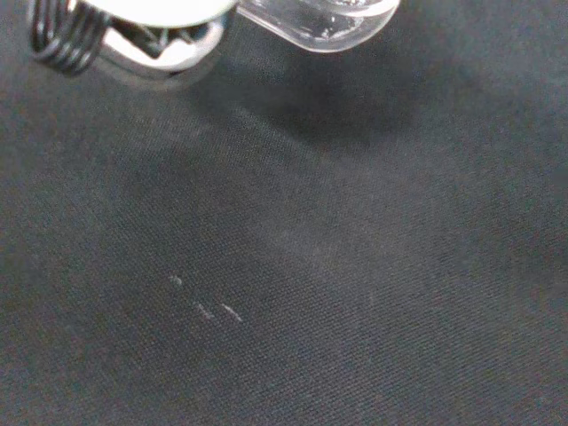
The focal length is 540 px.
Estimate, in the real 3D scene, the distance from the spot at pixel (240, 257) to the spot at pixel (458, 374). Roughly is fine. 6 cm
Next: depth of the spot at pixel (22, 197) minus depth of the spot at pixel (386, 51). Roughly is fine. -4 cm
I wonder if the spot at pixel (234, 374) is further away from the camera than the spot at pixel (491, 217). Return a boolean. false
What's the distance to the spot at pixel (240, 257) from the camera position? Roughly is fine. 13 cm
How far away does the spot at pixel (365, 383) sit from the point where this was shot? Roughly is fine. 13 cm
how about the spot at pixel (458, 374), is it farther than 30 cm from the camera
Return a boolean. false
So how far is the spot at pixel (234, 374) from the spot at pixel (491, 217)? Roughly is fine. 8 cm
